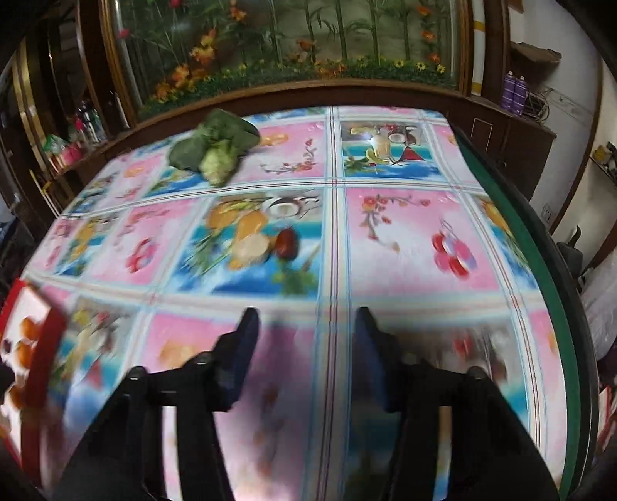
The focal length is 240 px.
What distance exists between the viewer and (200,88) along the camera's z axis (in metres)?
0.870

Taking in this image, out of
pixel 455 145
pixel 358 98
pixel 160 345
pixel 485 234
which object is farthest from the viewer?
pixel 358 98

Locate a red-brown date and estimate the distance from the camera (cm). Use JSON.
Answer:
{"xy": [286, 243], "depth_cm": 17.0}

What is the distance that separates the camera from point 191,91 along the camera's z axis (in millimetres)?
870

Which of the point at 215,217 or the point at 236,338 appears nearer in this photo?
the point at 236,338

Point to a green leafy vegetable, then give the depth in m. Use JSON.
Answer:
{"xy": [216, 150], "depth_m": 0.244}

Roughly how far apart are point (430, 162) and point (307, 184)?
162 mm

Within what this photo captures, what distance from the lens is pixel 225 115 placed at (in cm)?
23.0

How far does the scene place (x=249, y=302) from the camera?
0.502 feet

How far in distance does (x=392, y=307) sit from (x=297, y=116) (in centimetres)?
31.0

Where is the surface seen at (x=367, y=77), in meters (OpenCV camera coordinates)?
(0.269, -0.775, 0.803)

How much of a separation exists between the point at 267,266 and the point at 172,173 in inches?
10.27

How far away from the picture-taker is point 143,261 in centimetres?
19.1

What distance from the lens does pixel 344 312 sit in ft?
0.466

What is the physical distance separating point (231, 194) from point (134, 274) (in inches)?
5.21

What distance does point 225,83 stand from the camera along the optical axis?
2.853 feet

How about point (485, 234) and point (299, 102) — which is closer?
point (485, 234)

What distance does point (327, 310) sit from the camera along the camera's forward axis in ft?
0.474

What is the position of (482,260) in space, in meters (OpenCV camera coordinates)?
(0.143, 0.005, 0.153)
